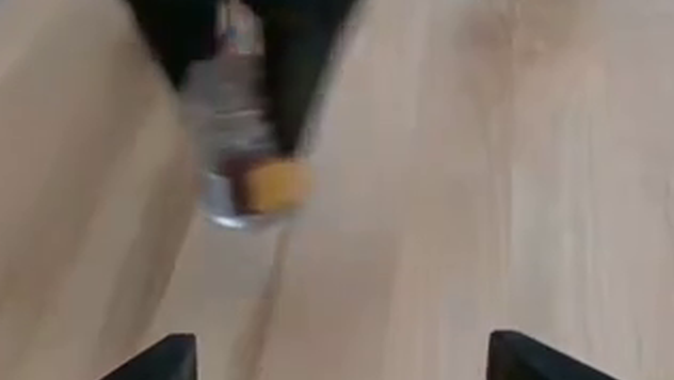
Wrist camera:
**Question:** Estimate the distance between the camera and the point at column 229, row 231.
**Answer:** Depth: 30.8 cm.

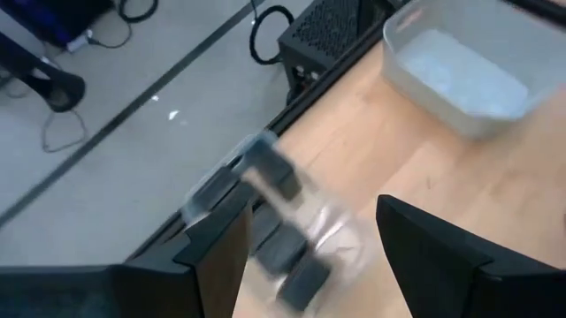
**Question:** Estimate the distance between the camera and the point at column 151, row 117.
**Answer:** Depth: 157.9 cm.

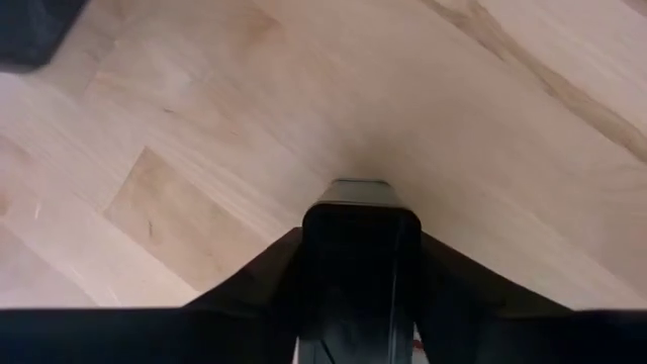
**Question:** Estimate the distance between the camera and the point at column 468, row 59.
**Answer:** Depth: 14.9 cm.

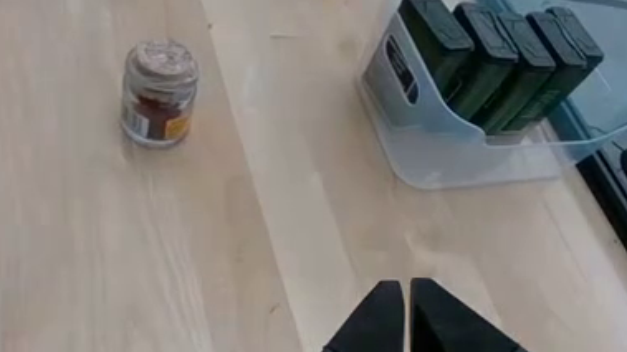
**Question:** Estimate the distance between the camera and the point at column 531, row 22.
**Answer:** Depth: 41.2 cm.

